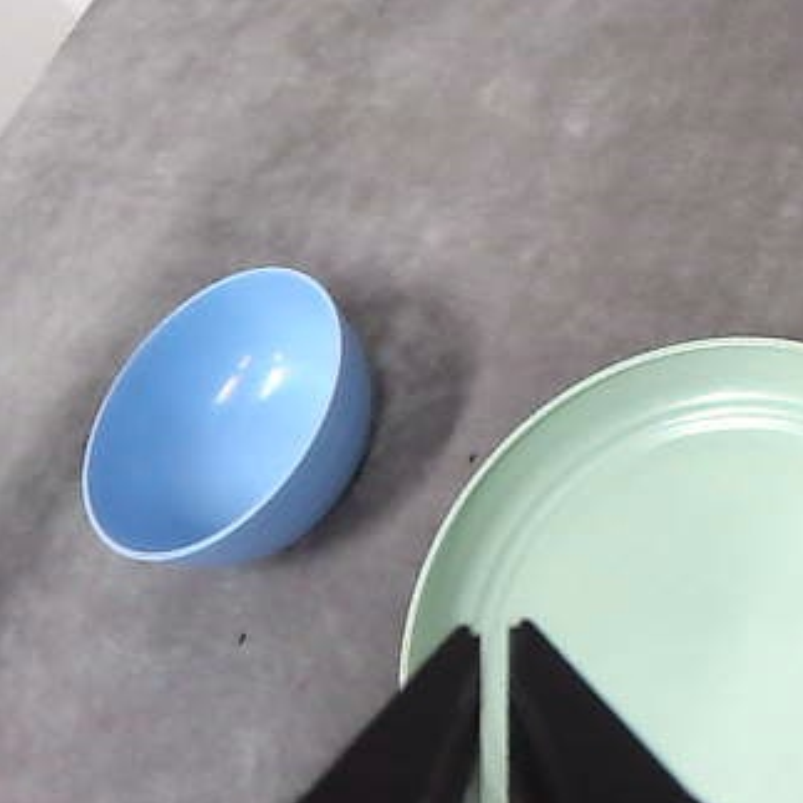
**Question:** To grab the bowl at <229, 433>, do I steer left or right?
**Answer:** Left

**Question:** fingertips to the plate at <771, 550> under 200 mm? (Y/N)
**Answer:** N

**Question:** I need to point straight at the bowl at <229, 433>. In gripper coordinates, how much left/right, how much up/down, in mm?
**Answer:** Left by 119 mm; down by 131 mm

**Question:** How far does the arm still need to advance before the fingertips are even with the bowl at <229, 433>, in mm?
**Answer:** About 366 mm

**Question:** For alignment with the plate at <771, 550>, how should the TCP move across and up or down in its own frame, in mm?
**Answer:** Right by 91 mm; down by 107 mm

